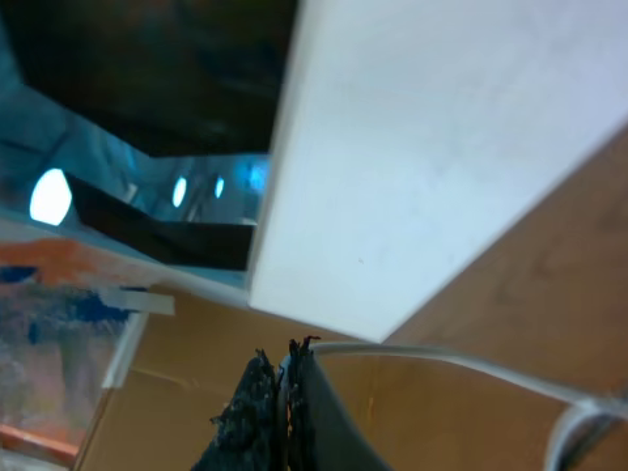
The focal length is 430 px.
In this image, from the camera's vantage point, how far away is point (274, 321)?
1.09 meters

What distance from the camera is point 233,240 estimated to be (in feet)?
3.08

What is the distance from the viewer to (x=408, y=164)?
0.60 meters

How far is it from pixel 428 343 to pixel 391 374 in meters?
0.18

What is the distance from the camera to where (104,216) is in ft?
3.24

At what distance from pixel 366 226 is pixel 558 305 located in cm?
30.4

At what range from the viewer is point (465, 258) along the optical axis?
0.75 meters

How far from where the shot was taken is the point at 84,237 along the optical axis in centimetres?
107.8

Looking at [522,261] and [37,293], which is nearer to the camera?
[522,261]

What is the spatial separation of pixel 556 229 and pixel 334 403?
0.57 meters

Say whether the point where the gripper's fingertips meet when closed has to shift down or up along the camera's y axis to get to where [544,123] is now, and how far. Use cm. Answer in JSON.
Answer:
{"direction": "up", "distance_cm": 16.3}

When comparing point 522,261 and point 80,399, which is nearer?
point 522,261

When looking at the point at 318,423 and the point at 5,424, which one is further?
the point at 5,424

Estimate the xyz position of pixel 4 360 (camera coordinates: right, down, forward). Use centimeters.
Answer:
(-69.8, 28.3, 88.7)

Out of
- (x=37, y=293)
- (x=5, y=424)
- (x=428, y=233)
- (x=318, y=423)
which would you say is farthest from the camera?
(x=37, y=293)

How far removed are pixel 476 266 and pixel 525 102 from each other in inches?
11.98

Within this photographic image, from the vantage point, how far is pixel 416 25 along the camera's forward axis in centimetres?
44.6

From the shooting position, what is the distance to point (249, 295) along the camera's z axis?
3.497 ft

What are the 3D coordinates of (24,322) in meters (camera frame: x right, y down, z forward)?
(-0.686, 0.207, 0.937)

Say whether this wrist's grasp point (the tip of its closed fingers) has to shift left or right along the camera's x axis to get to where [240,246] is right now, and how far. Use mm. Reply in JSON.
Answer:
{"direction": "left", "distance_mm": 160}

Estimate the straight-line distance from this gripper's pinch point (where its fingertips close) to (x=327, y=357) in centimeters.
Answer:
101.8

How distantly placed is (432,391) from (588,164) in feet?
1.42

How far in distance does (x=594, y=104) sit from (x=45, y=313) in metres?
1.11

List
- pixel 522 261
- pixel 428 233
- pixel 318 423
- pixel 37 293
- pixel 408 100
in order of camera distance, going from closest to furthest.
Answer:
1. pixel 318 423
2. pixel 408 100
3. pixel 522 261
4. pixel 428 233
5. pixel 37 293

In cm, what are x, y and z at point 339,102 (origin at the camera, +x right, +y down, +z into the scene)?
(3.1, -16.7, 54.0)

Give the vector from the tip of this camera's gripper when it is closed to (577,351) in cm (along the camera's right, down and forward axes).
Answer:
(28.1, 8.6, 37.2)

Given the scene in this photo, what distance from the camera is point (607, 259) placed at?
1.515ft
